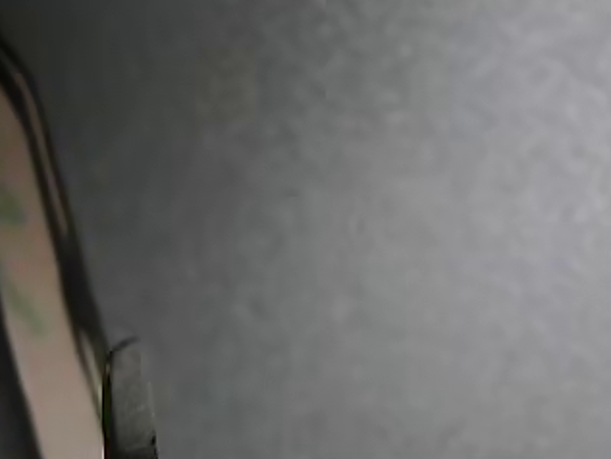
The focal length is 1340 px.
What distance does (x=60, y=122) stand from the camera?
23.7cm

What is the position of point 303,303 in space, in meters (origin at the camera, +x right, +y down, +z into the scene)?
(0.000, 0.014, 0.248)

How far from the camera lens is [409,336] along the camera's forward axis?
25.1 cm

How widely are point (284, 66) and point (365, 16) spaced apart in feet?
0.055

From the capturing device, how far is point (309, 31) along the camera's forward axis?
0.767 ft

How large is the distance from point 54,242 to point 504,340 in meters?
0.090

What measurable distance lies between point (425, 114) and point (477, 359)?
4.9 cm

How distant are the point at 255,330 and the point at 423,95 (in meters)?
0.054

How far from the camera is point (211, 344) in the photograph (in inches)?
9.84

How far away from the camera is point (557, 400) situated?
25.7cm

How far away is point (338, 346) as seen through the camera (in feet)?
0.825

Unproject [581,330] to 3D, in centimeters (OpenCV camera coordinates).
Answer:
(5.3, 1.9, 25.2)

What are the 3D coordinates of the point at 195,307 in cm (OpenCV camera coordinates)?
(-2.0, 1.4, 24.8)

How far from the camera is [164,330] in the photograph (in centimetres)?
24.9

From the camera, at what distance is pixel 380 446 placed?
0.258 m

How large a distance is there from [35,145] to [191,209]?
0.040 metres

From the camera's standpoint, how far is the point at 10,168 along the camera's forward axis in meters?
0.206

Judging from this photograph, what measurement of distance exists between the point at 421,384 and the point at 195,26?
0.265 ft
